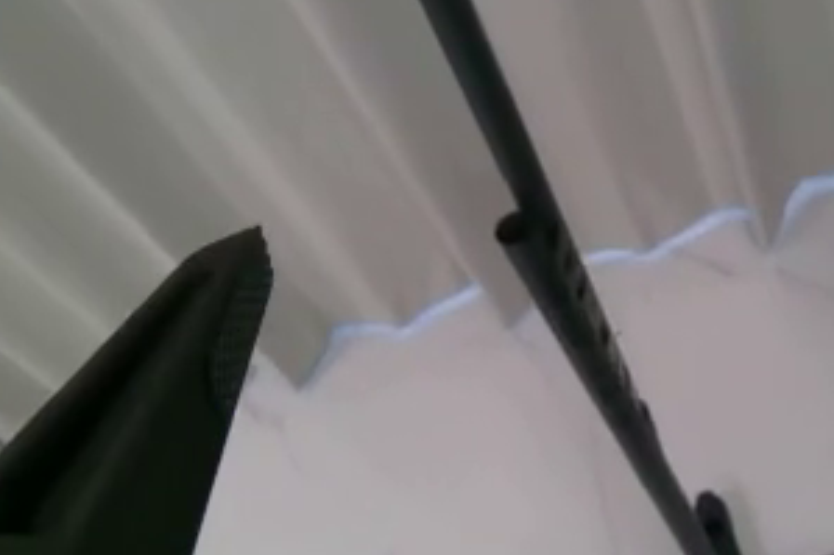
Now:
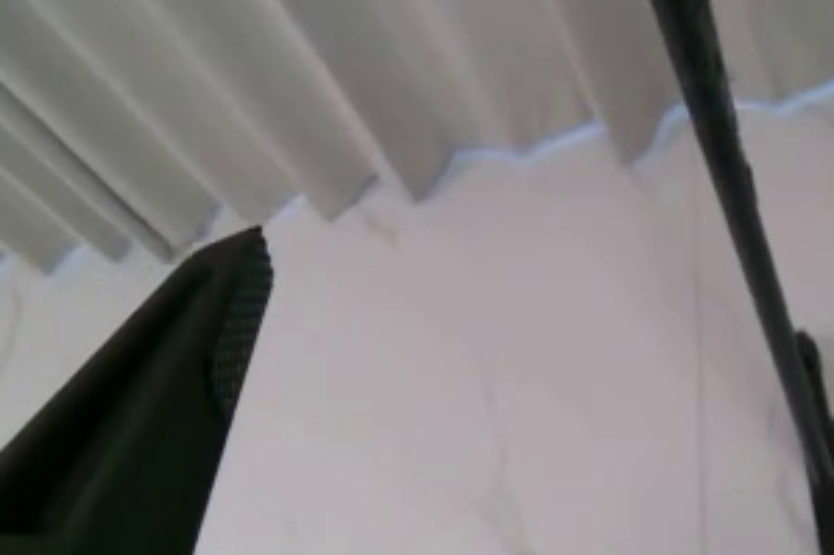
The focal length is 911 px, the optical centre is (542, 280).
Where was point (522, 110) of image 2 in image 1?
[397, 282]
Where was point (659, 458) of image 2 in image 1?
out of view
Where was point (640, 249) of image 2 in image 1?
[535, 416]
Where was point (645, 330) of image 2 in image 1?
[552, 504]
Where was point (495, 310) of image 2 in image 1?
[395, 499]
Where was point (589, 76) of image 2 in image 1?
[462, 249]
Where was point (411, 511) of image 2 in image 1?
out of view
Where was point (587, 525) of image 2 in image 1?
out of view
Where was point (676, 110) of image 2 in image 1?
hidden
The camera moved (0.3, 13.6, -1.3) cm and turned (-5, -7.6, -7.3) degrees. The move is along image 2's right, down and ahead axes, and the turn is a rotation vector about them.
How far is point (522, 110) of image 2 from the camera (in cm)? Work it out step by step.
Same point in image 1: (397, 282)
Lens distortion: small
Without the rotation = (397, 282) rotated by (5, 7.6, 7.3) degrees = (524, 192)
Shift in y = 192 - 110 = 82 px
Pixels from centre = 192 - 280 = -88 px
Depth = (focal length * move down - pixels from centre * move ahead) / shift = (911 * 13.6 - (-88) * (-1.3)) / 82 = (12389.6 - 114.4) / 82 = 12275.2 / 82 = 149.7 cm
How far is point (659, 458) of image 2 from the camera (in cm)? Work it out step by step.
Same point in image 1: out of view, so can't triangulate
Estimated depth: about 112.6 cm
